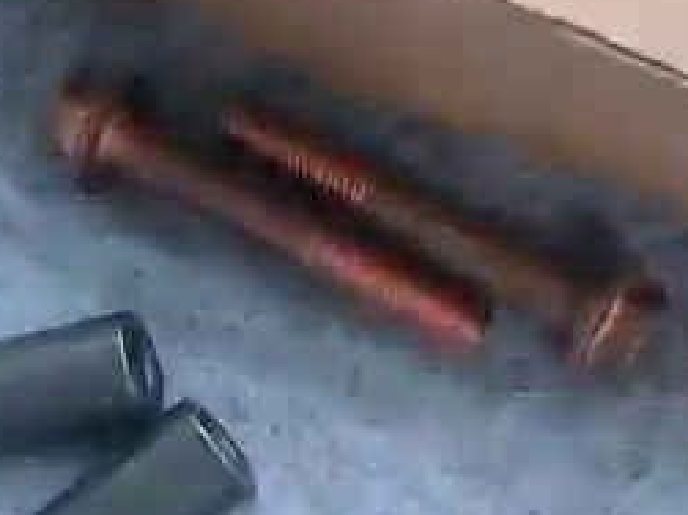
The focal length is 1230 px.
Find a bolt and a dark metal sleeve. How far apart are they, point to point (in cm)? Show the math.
Bolt: pixel (105, 138), depth ≈ 20.3 cm
Dark metal sleeve: pixel (45, 390), depth ≈ 19.2 cm
Difference in the image plane ≈ 4.2 cm
Depth difference = 20.3 - 19.2 = 1.1 cm
Distance = √(difference in the image plane² + depth difference²) = √(4.2² + 1.1²) = 4.3 cm
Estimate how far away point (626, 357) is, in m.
0.186
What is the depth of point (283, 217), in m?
0.197
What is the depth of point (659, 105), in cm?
14.6
